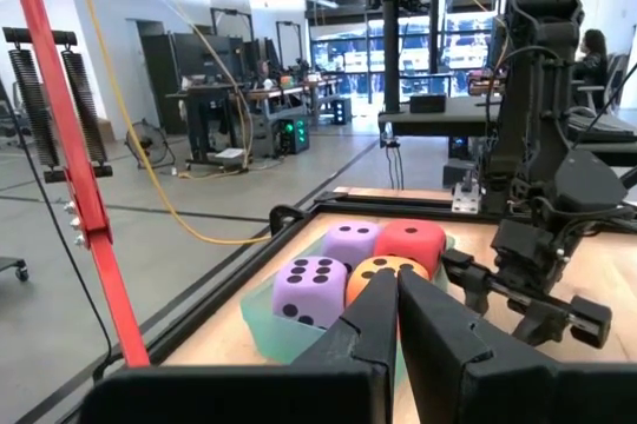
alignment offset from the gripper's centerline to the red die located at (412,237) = Right 5.3cm / down 12.8cm
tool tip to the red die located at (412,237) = 35.9cm
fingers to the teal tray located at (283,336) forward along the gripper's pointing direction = 22.5cm
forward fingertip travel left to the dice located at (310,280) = 26.5cm
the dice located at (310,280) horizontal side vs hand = Left
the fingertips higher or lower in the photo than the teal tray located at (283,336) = Higher
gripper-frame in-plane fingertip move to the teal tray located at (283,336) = Left 8.8cm / down 19.2cm
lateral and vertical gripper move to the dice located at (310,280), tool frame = Left 6.3cm / down 15.0cm
